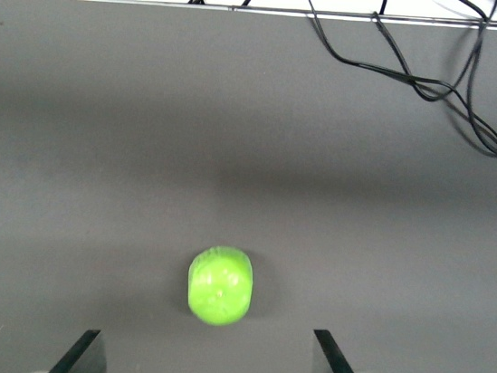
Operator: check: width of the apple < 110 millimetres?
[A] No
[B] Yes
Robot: [B] Yes
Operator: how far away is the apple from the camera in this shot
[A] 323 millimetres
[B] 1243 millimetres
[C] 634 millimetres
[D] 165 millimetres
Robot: [A] 323 millimetres
